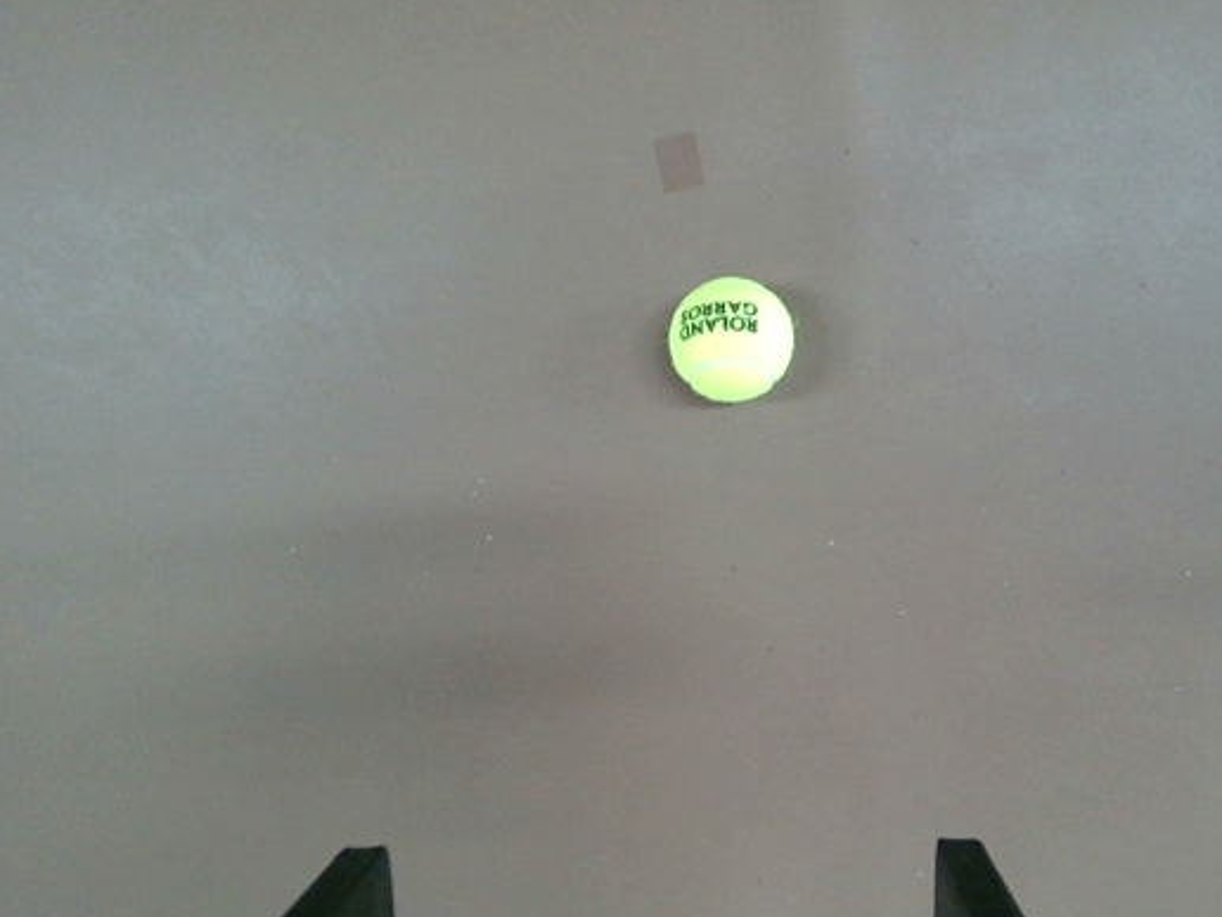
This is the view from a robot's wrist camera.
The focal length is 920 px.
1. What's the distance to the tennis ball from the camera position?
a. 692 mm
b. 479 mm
b
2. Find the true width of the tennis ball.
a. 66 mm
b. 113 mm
a
